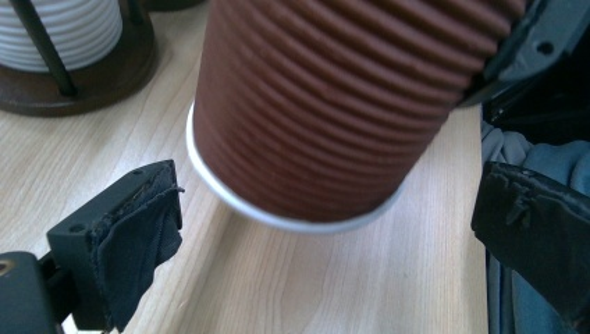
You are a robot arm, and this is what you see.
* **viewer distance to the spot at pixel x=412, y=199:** 21.5 cm
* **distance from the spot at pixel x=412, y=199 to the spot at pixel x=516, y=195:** 15.4 cm
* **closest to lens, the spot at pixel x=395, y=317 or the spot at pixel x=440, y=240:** The spot at pixel x=395, y=317
